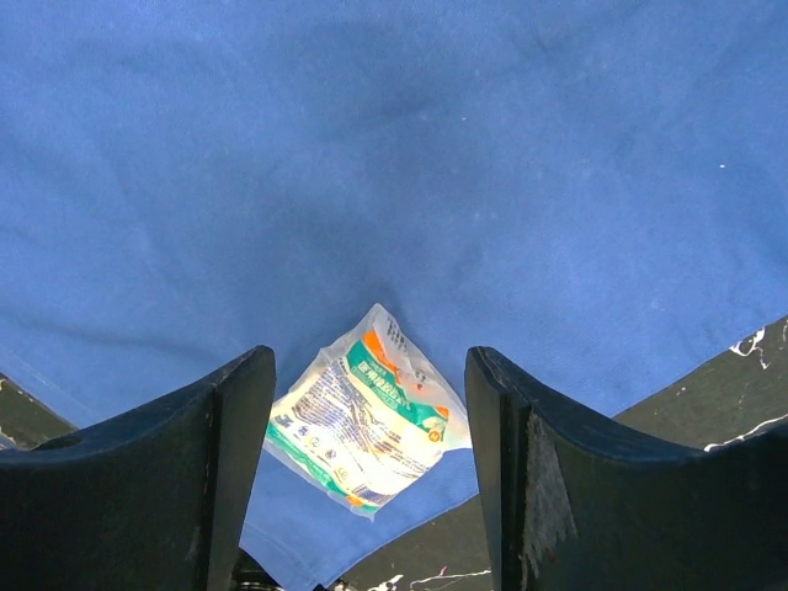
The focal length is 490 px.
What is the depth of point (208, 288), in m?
0.229
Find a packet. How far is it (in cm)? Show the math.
Location: (371, 418)
Edges: (312, 363), (411, 482)
Size in pixels = sqrt((411 - 312)**2 + (482 - 363)**2) = 155 px
True size ~ 7.7 cm
Depth = focal length * true size / size in pixels = 490 * 7.7 / 155 = 24.3 cm
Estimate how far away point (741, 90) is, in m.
0.174
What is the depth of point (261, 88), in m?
0.186
